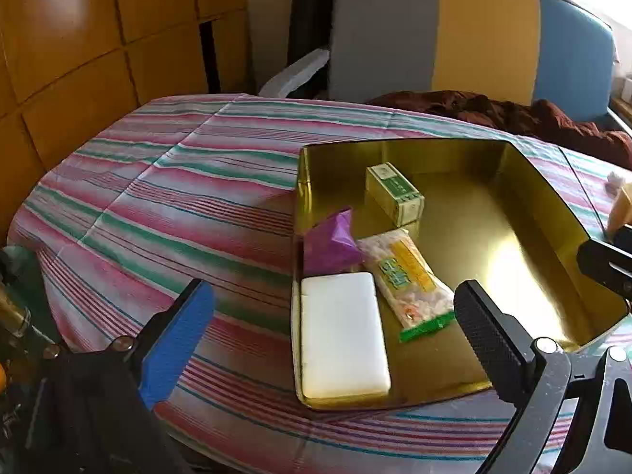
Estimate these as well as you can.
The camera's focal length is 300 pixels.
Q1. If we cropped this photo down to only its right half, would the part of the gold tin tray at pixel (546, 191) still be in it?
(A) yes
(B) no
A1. (A) yes

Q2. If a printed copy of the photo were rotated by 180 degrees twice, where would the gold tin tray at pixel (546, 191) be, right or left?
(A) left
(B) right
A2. (B) right

